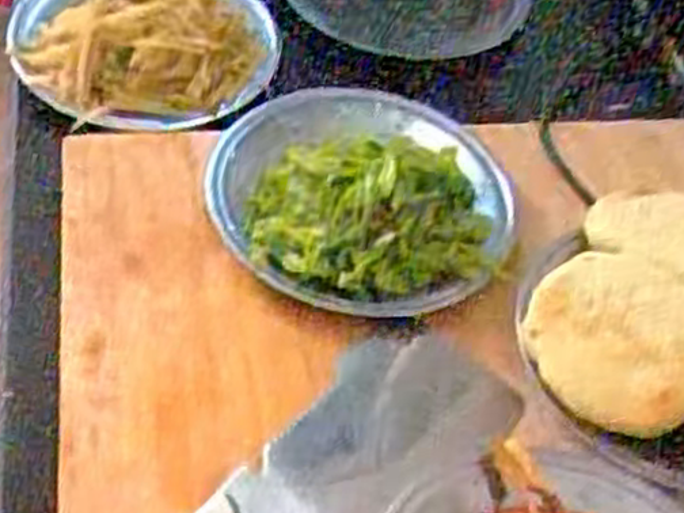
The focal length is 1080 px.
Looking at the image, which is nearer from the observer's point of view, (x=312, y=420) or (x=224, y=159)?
(x=312, y=420)

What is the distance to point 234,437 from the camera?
61.7 centimetres

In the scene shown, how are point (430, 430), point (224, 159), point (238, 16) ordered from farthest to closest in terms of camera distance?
point (238, 16), point (224, 159), point (430, 430)

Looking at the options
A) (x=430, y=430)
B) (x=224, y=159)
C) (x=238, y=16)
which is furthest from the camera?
(x=238, y=16)

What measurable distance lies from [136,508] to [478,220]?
0.306 meters

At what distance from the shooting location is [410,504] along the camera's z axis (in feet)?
1.944

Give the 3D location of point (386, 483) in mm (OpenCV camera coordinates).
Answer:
(24, 126, 600)

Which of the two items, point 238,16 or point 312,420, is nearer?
point 312,420

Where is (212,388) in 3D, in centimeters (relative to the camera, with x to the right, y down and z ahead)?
(-7.7, 7.8, 63.6)

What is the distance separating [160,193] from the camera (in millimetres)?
733

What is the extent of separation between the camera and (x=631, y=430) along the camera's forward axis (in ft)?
2.086

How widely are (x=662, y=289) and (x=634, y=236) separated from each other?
0.166 feet

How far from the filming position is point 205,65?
2.674 ft

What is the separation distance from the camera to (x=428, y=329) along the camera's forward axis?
2.221ft

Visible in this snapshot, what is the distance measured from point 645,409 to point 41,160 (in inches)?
17.46

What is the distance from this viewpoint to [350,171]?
0.707 m

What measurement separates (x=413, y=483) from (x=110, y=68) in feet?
1.277

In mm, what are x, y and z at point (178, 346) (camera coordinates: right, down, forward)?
(-99, 55, 650)

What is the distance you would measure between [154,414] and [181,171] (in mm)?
200

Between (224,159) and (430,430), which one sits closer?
(430,430)

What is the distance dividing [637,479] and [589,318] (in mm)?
100

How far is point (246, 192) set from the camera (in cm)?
72.4

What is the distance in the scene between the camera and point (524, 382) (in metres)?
0.653
